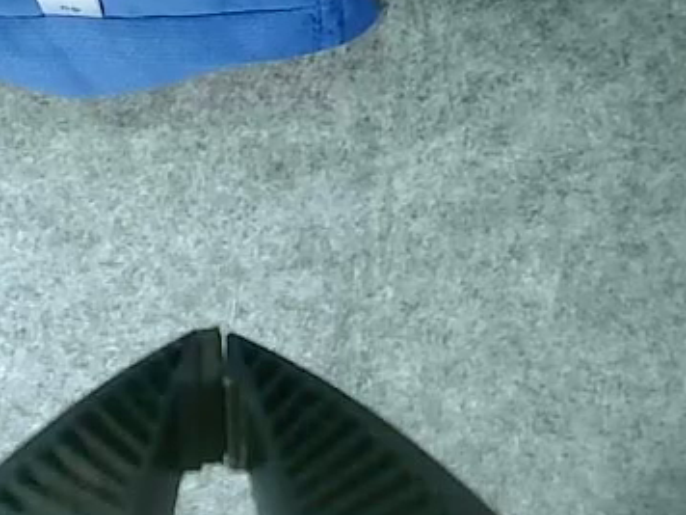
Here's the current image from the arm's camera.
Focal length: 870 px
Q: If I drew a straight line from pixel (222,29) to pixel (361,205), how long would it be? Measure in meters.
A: ~0.060 meters.
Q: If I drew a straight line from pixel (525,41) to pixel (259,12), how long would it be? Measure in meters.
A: ~0.068 meters.
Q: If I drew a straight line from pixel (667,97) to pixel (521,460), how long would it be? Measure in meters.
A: ~0.103 meters.
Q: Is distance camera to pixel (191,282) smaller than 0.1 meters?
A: Nope.
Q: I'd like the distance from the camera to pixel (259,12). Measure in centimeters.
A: ~19.8 centimeters.
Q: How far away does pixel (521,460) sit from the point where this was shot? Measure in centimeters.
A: ~24.7 centimeters.
